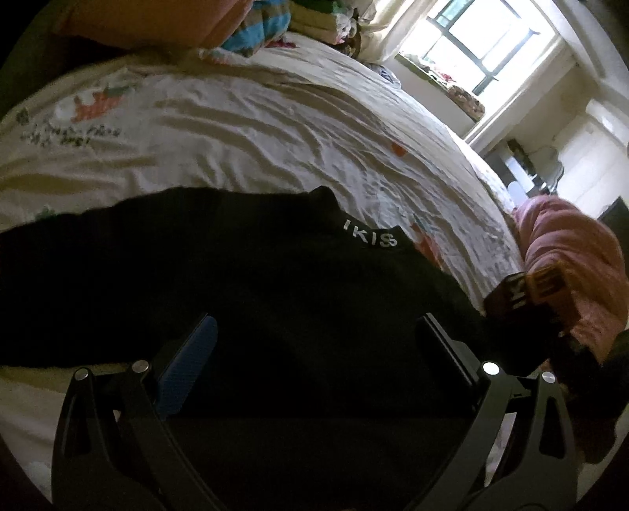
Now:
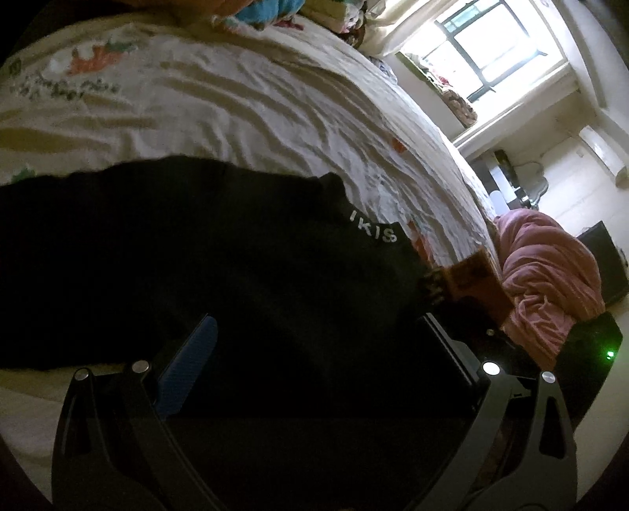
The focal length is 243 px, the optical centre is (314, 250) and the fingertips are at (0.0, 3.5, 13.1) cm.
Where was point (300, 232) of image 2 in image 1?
[292, 245]
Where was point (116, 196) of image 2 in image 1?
[124, 227]
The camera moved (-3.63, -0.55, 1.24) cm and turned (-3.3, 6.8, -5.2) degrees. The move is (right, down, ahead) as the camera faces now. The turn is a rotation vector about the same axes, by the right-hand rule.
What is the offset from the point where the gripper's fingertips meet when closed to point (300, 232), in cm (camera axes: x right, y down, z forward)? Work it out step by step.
Match in image 1: (292, 245)
Lens distortion: small
Without the rotation = (292, 245) rotated by (3.3, -6.8, 5.2) degrees = (264, 227)
Disparity in x = 264 − 300 = -36 px
Pixels from centre = 264 − 314 = -50 px
Depth = (focal length × move right − pixels from centre × move ahead) ÷ disparity = (243 × (-3.63) − (-50) × 1.24) ÷ (-36) = (-882.09 − (-62)) ÷ (-36) = -820.09 ÷ (-36) = 22.8 cm
Right of the camera ≈ -1.2 cm
Down from the camera ≈ -1.8 cm
From the fingertips = (right, down, depth) − fingertips = (-1.2, -1.8, 22.8) − (0.0, 3.5, 13.1) = (-1.2, -5.3, 9.7) cm
Between the fingers? no
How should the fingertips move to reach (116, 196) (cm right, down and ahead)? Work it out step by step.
Match in image 1: (124, 227)
Lens distortion: too large to triangulate
Estimated depth ≈ 12.5 cm
Right of the camera ≈ -13.9 cm
Down from the camera ≈ -3.8 cm
From the fingertips = (right, down, depth) − fingertips = (-13.9, -3.8, 12.5) − (0.0, 3.5, 13.1) = (-13.9, -7.3, -0.6) cm
Between the fingers? no
